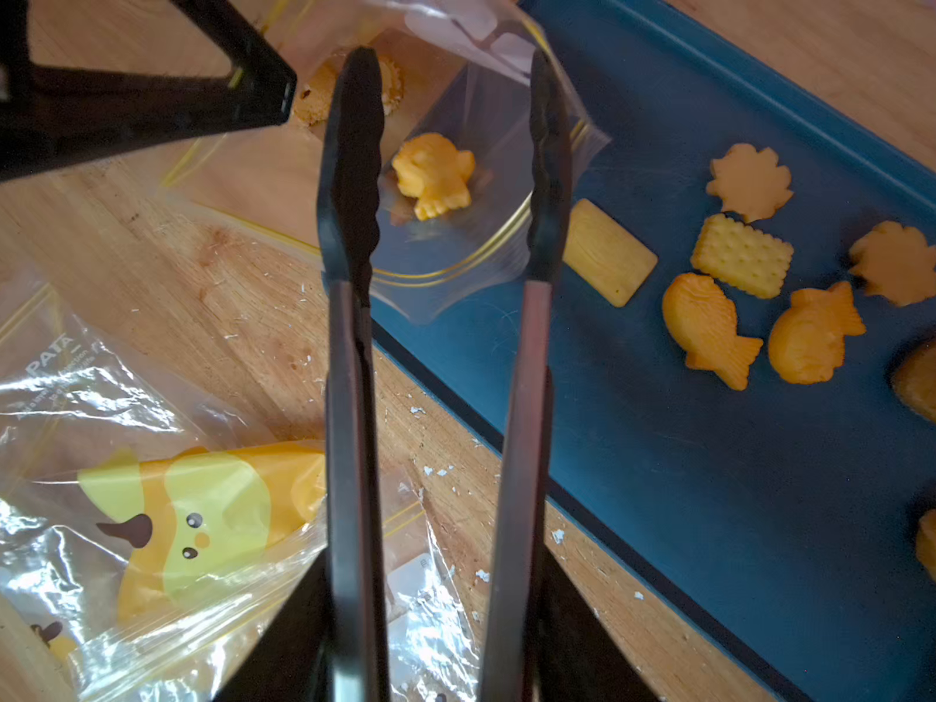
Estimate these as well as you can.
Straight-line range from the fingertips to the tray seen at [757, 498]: 212 mm.
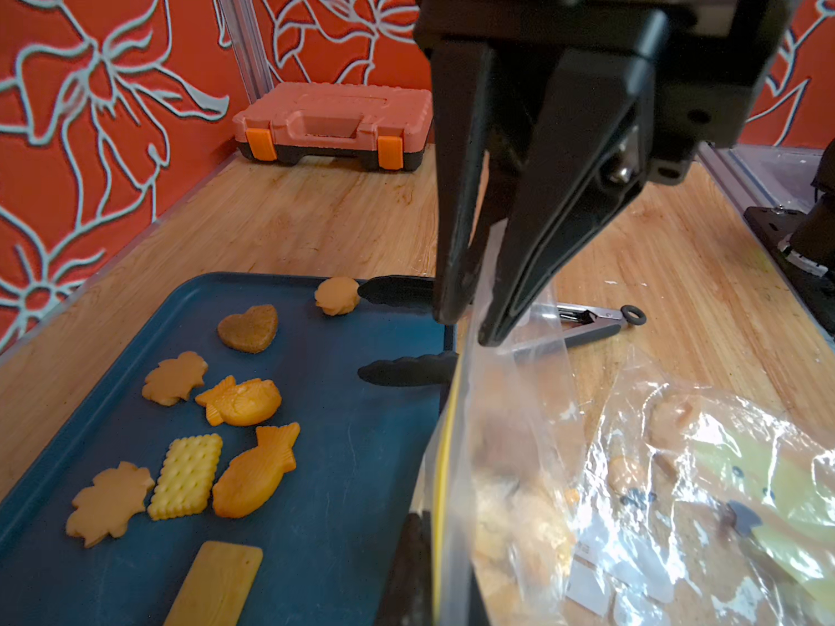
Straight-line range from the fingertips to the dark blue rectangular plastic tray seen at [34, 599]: 260 mm.
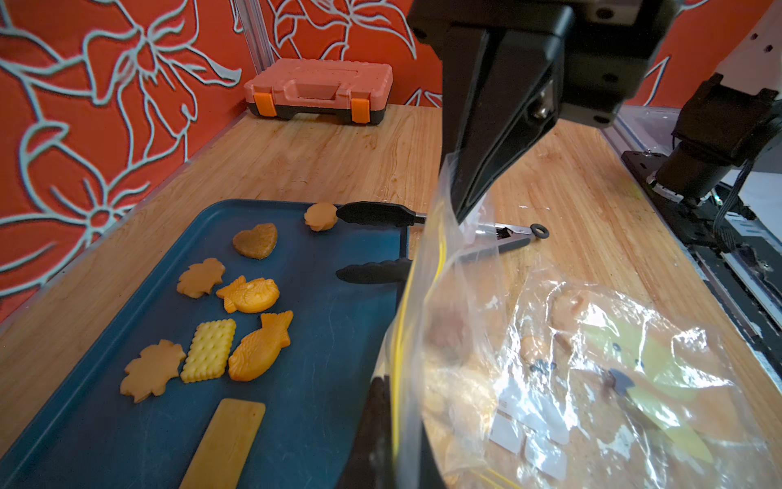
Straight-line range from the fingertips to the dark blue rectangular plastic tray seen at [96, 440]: 260 mm.
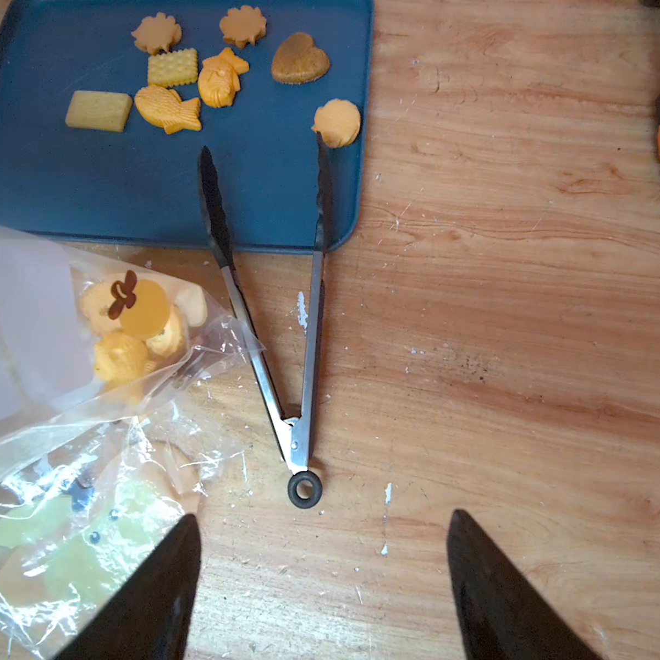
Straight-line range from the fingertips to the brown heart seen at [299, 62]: 360 mm.
